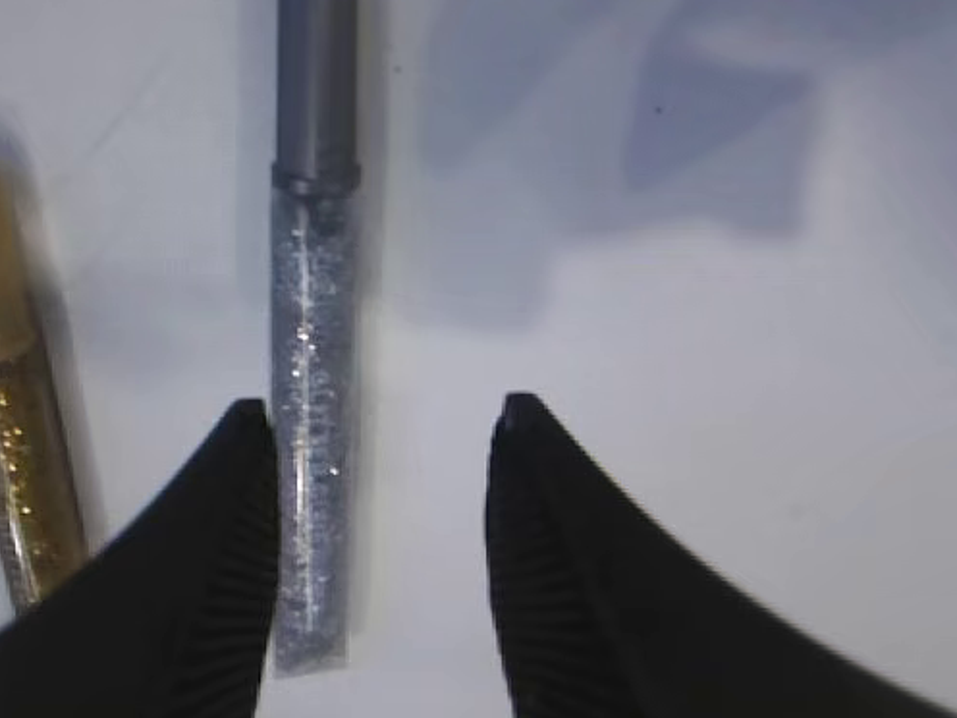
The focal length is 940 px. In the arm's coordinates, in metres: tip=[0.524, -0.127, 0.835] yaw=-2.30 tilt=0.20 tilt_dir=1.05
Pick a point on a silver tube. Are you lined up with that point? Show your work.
Silver tube: at (309, 358)
Where the gripper would land: (422, 265)
Gap right in the picture ~ -0.018 m
Gap up in the picture ~ -0.013 m
Picture right, in the arm's axes = (cos(yaw), sin(yaw)) = (cos(-2.30), sin(-2.30)) = (-0.666, -0.746)
Picture up, in the arm's axes = (-sin(yaw), cos(yaw)) = (0.746, -0.666)
Move = gap right * picture right + gap up * picture up = -0.018 * (-0.666, -0.746) + (-0.013) * (0.746, -0.666) = (0.002, 0.022) m
Target = tip + move = (0.524, -0.127) + (0.002, 0.022) = (0.526, -0.105) m
Length of the move = sqrt(0.002**2 + 0.022**2) = 0.022 m
Lined up (within 0.02 m)? 0.022 >= 0.02, so no
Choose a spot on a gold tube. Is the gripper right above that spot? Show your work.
Gold tube: at (2, 398)
Where the gripper would land: (422, 265)
Gap right in the picture ~ -0.070 m
Gap up in the picture ~ -0.024 m
Picture right, in the arm's axes = (cos(yaw), sin(yaw)) = (cos(-2.30), sin(-2.30)) = (-0.666, -0.746)
Picture up, in the arm's axes = (-sin(yaw), cos(yaw)) = (0.746, -0.666)
Move = gap right * picture right + gap up * picture up = -0.070 * (-0.666, -0.746) + (-0.024) * (0.746, -0.666) = (0.029, 0.068) m
Target = tip + move = (0.524, -0.127) + (0.029, 0.068) = (0.553, -0.059) m
Length of the move = sqrt(0.029**2 + 0.068**2) = 0.074 m
Lined up (within 0.02 m)? 0.074 >= 0.02, so no
